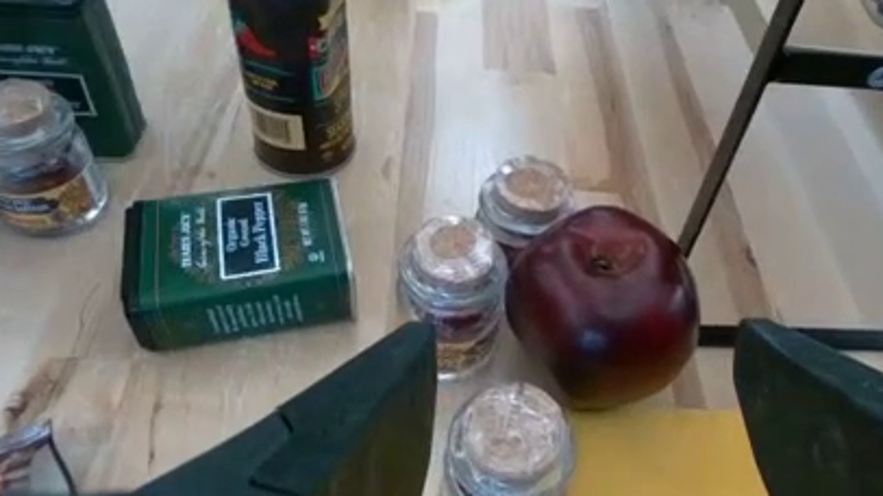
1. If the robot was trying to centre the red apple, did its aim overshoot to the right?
no
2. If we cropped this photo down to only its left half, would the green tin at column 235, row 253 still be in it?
yes
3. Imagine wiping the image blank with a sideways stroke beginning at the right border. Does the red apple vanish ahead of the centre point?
yes
